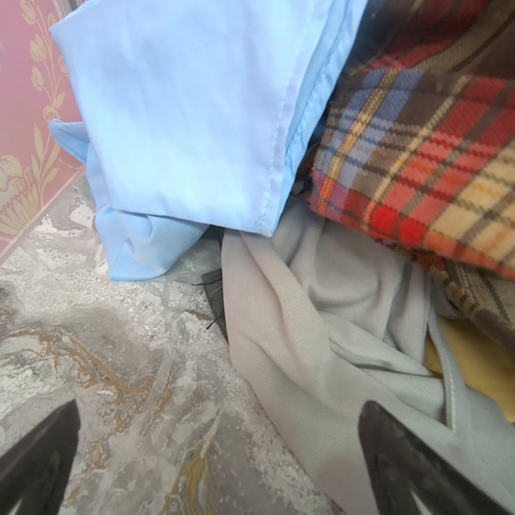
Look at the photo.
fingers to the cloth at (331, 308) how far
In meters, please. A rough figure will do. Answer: 0.08 m
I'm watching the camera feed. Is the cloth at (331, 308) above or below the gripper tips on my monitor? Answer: Above
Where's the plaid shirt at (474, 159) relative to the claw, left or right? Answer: Right
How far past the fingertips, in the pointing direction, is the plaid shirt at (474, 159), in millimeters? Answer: 13 mm
